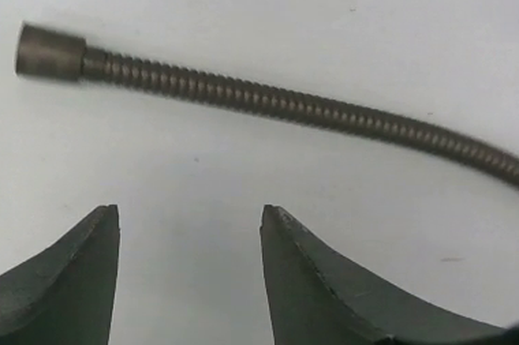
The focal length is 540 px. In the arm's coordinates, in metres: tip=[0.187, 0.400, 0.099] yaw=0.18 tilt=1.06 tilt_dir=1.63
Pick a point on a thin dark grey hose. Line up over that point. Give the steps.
Thin dark grey hose: at (48, 53)
Spot straight below the gripper: (153, 225)
Offset right in the picture ~ -0.046 m
Offset up in the picture ~ 0.068 m
Picture right, in the arm's axes = (cos(yaw), sin(yaw)) = (cos(0.18), sin(0.18)) = (0.984, 0.179)
Picture up, in the arm's axes = (-sin(yaw), cos(yaw)) = (-0.179, 0.984)
Move = offset right * picture right + offset up * picture up = -0.046 * (0.984, 0.179) + 0.068 * (-0.179, 0.984) = (-0.057, 0.059) m
New position = tip + move = (0.187, 0.400) + (-0.057, 0.059) = (0.130, 0.459) m
Length of the move = sqrt((-0.057)**2 + 0.059**2) = 0.082 m
Lined up to begin with (within 0.02 m)? 0.082 >= 0.02, so no
